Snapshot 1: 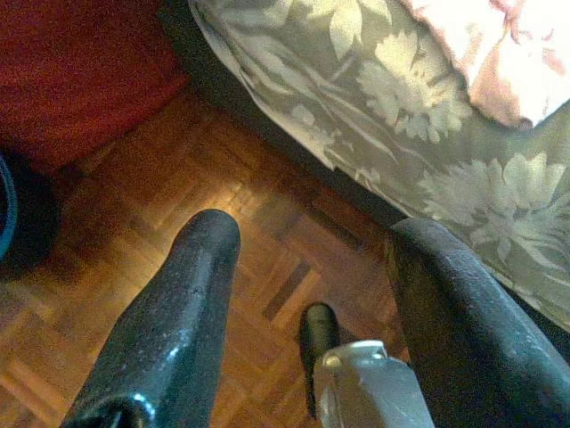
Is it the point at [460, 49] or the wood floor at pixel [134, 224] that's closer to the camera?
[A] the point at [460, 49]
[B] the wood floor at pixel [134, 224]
A

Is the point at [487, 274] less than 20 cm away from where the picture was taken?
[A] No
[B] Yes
B

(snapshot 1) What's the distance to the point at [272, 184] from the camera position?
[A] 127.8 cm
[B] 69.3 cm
B

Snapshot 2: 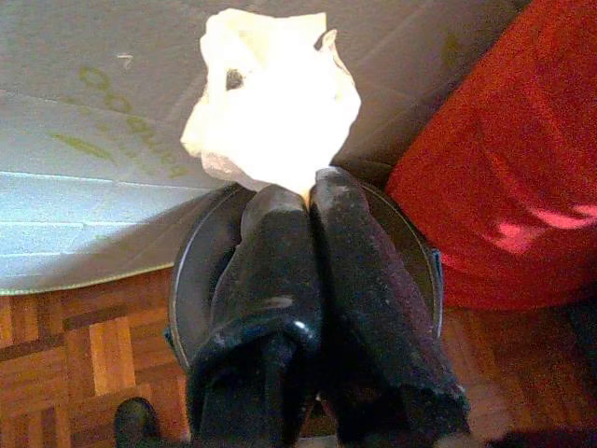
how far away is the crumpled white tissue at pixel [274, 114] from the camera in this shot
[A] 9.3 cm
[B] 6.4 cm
A

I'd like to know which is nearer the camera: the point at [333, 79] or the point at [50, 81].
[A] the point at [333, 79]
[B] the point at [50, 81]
A

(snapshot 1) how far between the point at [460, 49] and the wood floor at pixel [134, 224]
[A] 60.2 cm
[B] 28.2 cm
A

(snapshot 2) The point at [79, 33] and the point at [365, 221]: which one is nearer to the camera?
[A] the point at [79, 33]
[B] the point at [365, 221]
B

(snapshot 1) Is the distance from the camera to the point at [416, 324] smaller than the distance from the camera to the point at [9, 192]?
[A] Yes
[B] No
A

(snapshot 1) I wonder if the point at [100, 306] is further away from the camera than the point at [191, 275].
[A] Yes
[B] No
A

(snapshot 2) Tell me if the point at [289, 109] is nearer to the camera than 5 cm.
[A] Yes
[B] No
B

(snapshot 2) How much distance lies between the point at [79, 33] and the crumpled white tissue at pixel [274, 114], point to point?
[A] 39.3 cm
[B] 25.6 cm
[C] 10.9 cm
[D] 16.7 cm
D

